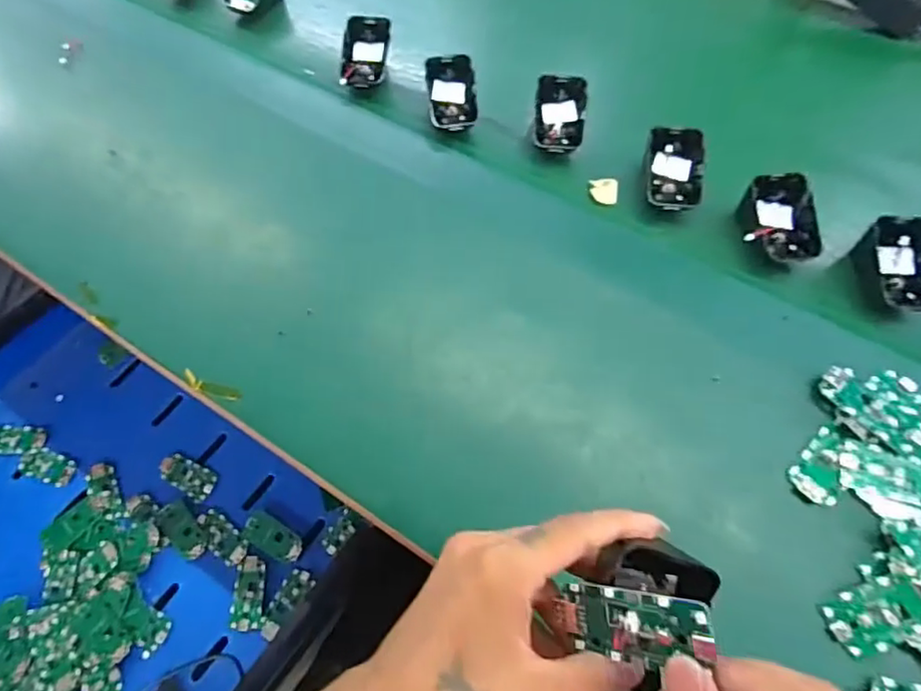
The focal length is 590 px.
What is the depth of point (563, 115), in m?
0.497
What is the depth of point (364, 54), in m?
0.546
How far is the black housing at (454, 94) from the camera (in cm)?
53.6
